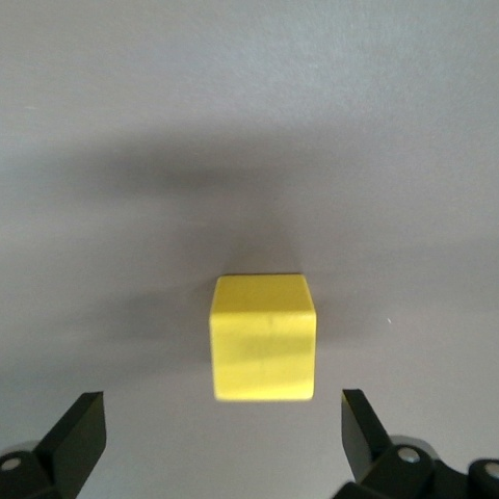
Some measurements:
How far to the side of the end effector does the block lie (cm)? Maybe 1.7 centimeters right.
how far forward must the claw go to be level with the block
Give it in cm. Looks like 2.8 centimeters.
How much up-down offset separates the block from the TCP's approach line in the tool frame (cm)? That's 1.6 centimeters up, gripper frame.
